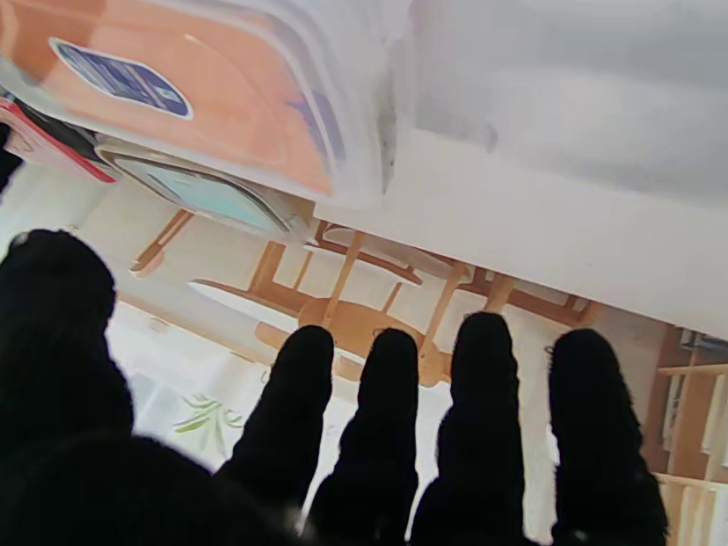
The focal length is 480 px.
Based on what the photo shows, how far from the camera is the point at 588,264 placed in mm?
352

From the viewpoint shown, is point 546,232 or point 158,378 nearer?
point 546,232

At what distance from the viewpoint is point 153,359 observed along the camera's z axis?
58.6 centimetres

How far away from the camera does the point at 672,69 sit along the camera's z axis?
0.180m

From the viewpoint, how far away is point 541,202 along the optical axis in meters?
0.300

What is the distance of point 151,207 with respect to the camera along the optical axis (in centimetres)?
68.0

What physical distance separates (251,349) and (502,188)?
379mm

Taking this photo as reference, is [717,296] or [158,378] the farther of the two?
[158,378]

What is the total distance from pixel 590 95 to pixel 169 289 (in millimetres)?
553

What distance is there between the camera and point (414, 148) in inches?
11.58

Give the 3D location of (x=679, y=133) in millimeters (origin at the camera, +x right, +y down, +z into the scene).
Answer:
(132, -58, 209)

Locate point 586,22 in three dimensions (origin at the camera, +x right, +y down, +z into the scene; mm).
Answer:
(78, -88, 174)

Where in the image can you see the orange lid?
(149,79)

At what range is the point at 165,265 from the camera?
0.636m

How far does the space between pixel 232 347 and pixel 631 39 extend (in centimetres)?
50.7

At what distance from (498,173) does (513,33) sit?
10.6cm

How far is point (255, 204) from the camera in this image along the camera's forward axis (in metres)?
0.328

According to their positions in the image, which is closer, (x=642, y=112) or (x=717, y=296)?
(x=642, y=112)
